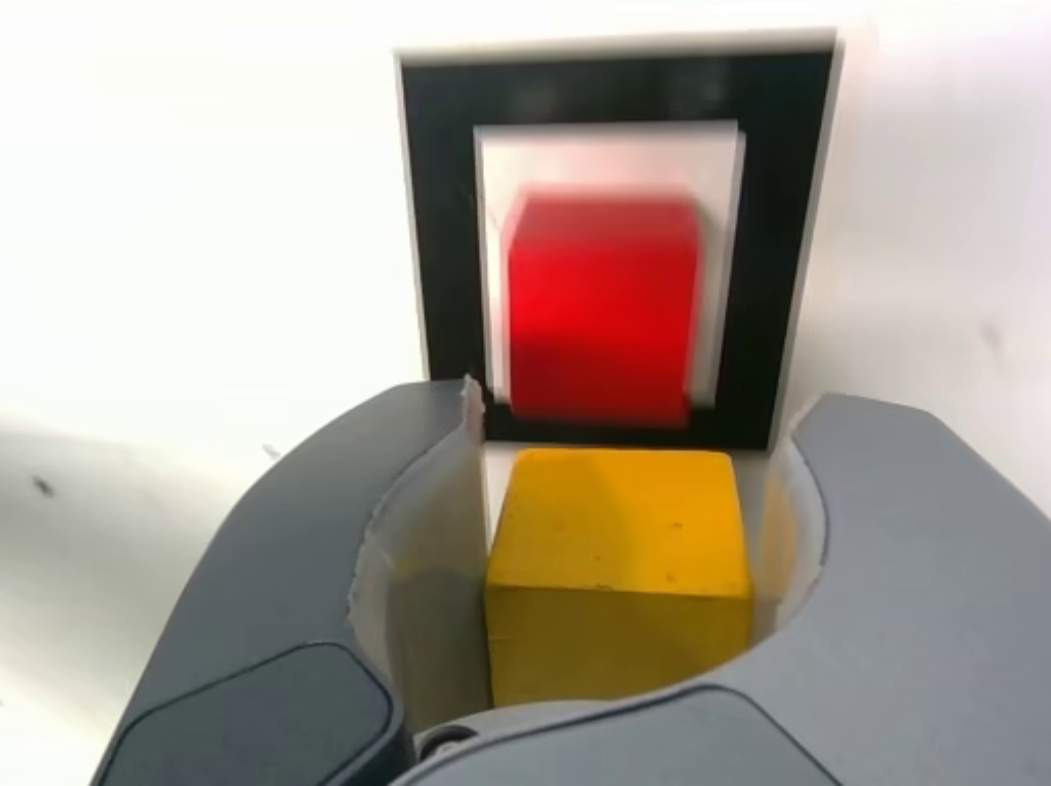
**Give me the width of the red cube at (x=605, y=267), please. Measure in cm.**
4 cm

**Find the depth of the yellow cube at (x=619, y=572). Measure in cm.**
12 cm

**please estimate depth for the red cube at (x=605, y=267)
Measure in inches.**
6 in

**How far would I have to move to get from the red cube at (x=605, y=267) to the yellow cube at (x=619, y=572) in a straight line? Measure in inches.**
3 in

